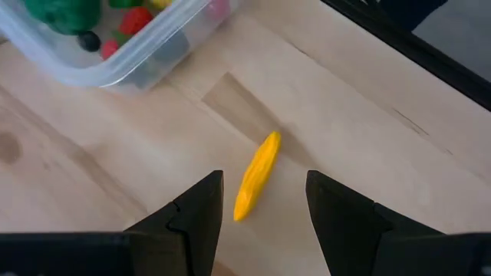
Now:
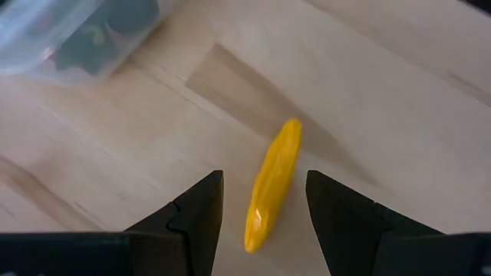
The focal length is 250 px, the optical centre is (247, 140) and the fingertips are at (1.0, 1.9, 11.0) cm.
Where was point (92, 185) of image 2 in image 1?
[131, 167]
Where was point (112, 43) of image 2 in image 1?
[156, 69]
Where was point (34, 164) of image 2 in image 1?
[91, 147]
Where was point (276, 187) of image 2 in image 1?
[258, 177]
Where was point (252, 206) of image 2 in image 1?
[240, 189]
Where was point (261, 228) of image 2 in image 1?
[246, 204]
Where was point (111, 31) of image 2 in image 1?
[158, 62]
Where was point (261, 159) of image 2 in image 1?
[250, 157]
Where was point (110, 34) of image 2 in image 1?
[156, 64]
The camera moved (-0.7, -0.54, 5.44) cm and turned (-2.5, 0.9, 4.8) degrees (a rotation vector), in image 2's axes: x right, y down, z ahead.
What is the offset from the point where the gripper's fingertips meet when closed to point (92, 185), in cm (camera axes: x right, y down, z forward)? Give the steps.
Same point in image 1: (131, 167)
Lens distortion: small
Without the rotation = (131, 167) rotated by (2.5, -0.9, -4.8) degrees = (129, 166)
Shift in x = 129 − 92 = 37 px
Pixels from centre = 129 − 247 = -118 px
Depth = (focal length × move right − pixels from centre × move ahead) / shift = (250 × (-0.7) − (-118) × 5.44) / 37 = (-175 − (-641.92)) / 37 = 466.92 / 37 = 12.6 cm
Right of the camera = (x − centre x) × depth / focal length = (92 − 247) × 12.6 / 250 = -7.8 cm
Down from the camera = (y − centre y) × depth / focal length = (185 − 140) × 12.6 / 250 = 2.3 cm
From the fingertips = (right, down, depth) − fingertips = (-7.8, 2.3, 12.6) − (1.0, 1.9, 11.0) = (-8.8, 0.4, 1.6) cm
Between the fingers? no
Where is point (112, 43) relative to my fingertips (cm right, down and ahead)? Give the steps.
Same point in image 1: (156, 69)
Lens distortion: small
Without the rotation = (156, 69) rotated by (2.5, -0.9, -4.8) degrees = (144, 65)
Shift in x = 144 − 112 = 32 px
Pixels from centre = 144 − 247 = -103 px
Depth = (focal length × move right − pixels from centre × move ahead) / shift = (250 × (-0.7) − (-103) × 5.44) / 32 = (-175 − (-560.32)) / 32 = 385.32 / 32 = 12.0 cm
Right of the camera = (x − centre x) × depth / focal length = (112 − 247) × 12.0 / 250 = -6.5 cm
Down from the camera = (y − centre y) × depth / focal length = (43 − 140) × 12.0 / 250 = -4.7 cm
From the fingertips = (right, down, depth) − fingertips = (-6.5, -4.7, 12.0) − (1.0, 1.9, 11.0) = (-7.5, -6.6, 1.0) cm
Between the fingers? no
